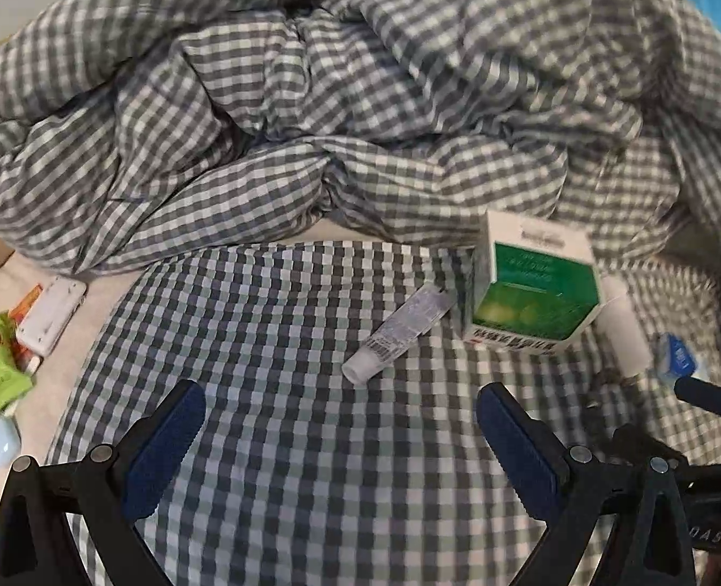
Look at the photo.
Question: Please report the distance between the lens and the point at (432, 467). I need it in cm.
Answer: about 18 cm

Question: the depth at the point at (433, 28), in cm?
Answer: about 19 cm

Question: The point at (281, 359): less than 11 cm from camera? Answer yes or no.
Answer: no

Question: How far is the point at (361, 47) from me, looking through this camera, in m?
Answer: about 0.24 m

